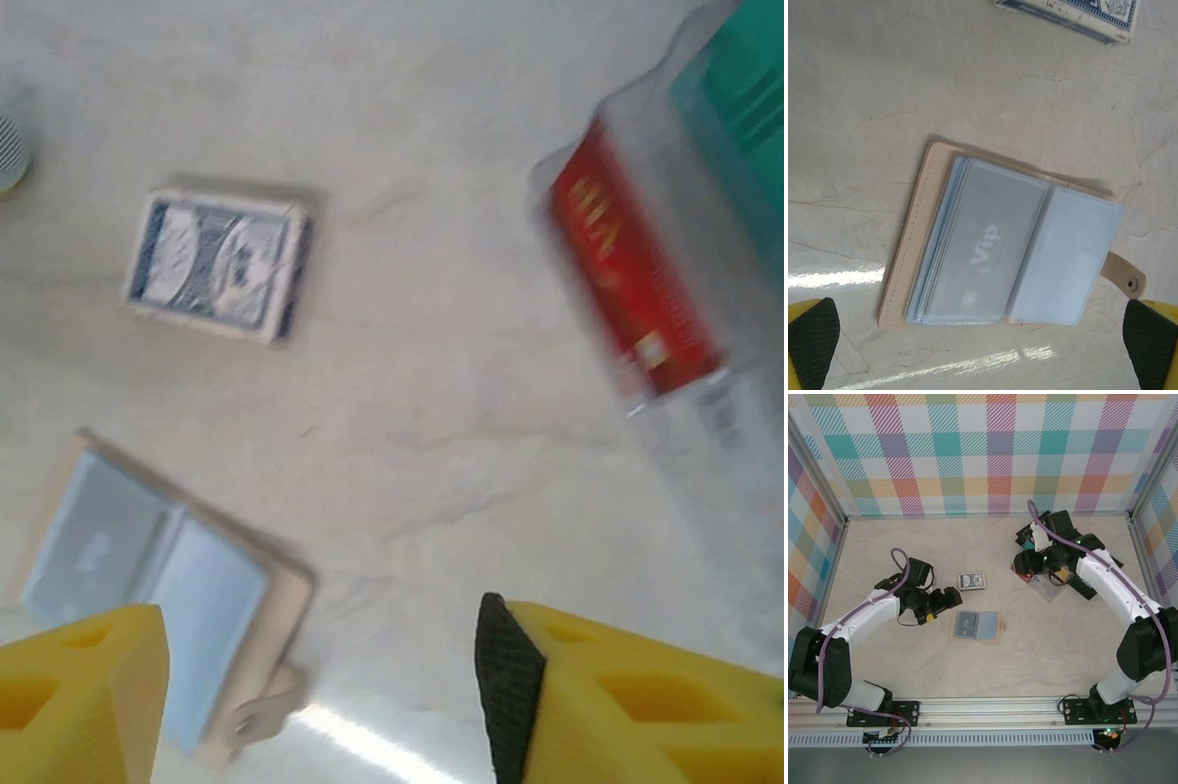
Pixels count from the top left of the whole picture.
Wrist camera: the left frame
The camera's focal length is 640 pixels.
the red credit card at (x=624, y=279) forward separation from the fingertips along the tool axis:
15.3 cm.
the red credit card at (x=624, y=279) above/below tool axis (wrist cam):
Up 0.9 cm.
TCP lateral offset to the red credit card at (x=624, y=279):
Right 10.7 cm.
